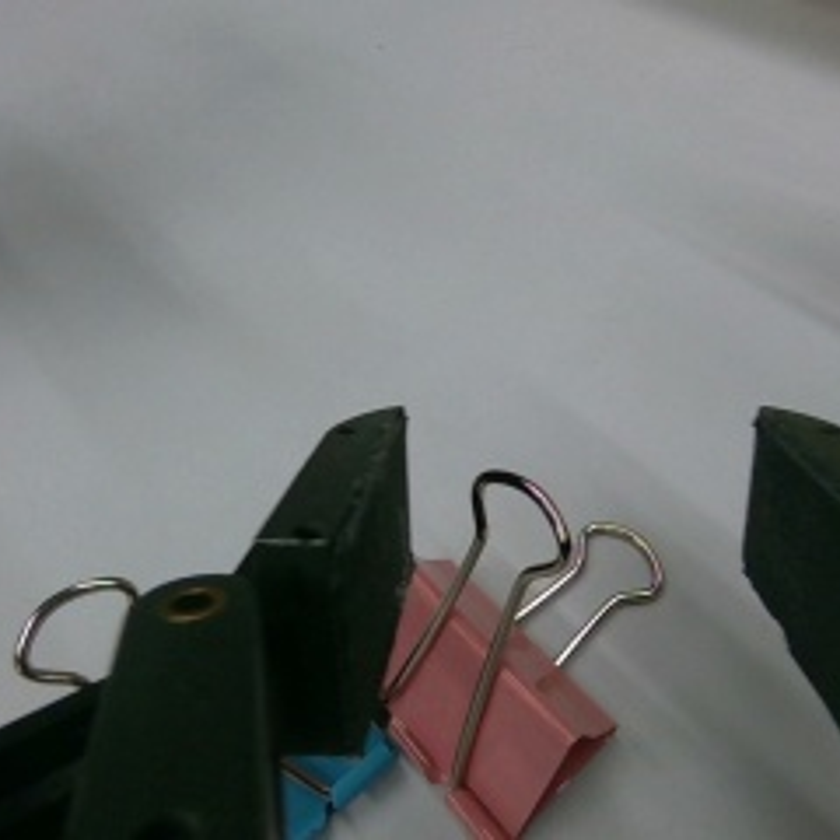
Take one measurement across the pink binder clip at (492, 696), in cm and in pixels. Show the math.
Physical size ≈ 4.8 cm
Edges: (448, 787), (569, 538)
Size in pixels = √((569 − 448)² + (787 − 538)²) = 277 px
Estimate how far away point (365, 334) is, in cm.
18.3
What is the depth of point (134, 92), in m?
0.264
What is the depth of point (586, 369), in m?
0.165
